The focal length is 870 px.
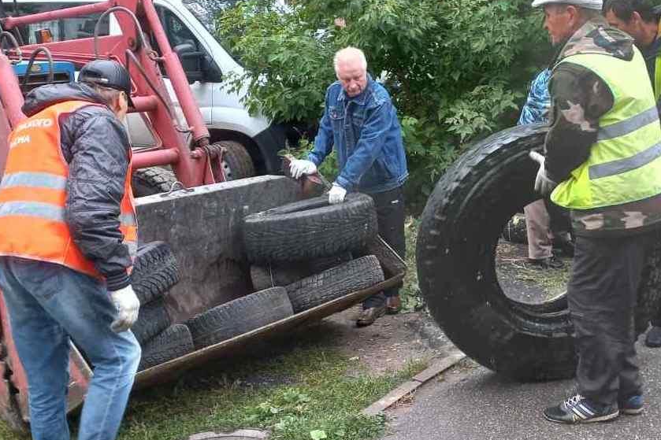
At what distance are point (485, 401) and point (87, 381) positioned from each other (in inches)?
70.3

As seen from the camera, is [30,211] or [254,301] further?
[254,301]

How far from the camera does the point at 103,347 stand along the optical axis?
10.4 feet

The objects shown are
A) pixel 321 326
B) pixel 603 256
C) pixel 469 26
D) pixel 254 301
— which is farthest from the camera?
pixel 469 26

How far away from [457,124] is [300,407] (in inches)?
149

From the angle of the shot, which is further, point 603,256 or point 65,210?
point 603,256

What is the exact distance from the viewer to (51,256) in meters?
2.99

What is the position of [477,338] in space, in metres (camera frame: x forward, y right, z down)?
(4.02, 0.67, 0.54)

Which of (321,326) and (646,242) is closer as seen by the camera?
(646,242)

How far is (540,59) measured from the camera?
7472 mm

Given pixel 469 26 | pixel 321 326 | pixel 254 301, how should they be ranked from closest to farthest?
pixel 254 301
pixel 321 326
pixel 469 26

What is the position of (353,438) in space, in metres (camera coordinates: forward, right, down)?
(3.69, 0.10, 0.93)

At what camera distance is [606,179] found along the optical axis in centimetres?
346

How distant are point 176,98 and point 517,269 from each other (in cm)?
267

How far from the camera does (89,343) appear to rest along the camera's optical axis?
315 cm

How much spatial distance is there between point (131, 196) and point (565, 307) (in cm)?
232

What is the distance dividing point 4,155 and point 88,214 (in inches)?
79.9

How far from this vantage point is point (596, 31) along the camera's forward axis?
355 cm

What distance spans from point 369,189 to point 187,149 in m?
1.17

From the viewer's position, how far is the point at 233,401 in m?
4.28

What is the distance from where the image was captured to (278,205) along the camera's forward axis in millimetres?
5169

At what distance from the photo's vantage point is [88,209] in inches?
116

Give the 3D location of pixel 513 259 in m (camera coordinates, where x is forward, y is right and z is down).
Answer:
(6.54, 1.36, 0.29)
